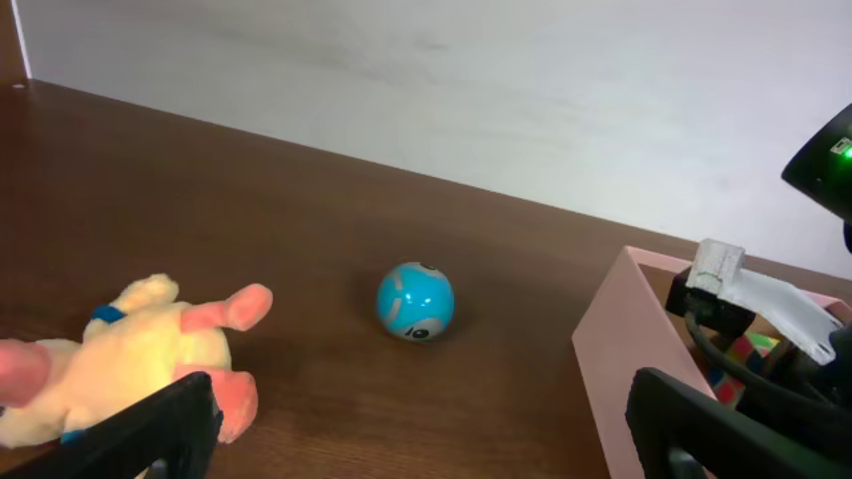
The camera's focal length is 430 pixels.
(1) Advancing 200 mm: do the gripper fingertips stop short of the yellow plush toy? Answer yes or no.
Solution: No
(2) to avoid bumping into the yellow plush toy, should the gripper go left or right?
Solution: Right
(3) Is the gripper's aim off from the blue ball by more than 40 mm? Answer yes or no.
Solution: Yes
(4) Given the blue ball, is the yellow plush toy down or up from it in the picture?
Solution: Down
